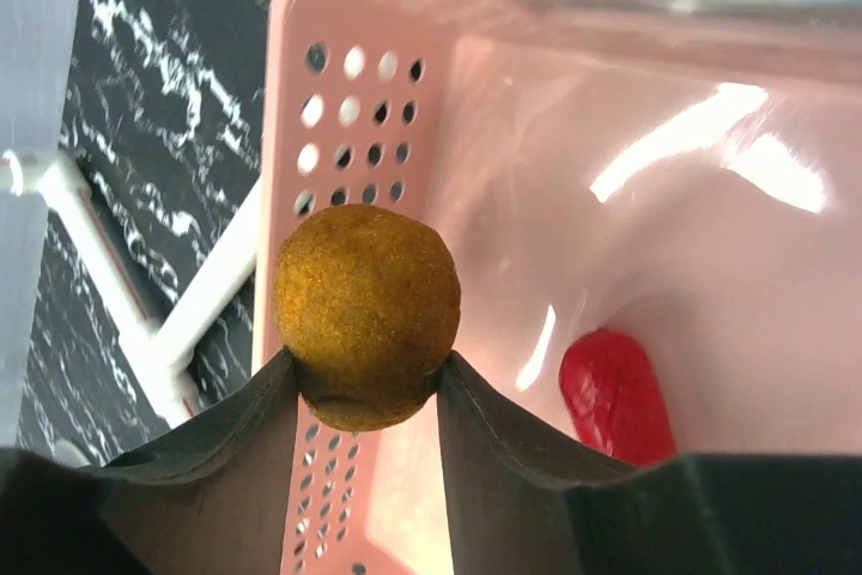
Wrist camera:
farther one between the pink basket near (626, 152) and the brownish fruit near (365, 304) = pink basket
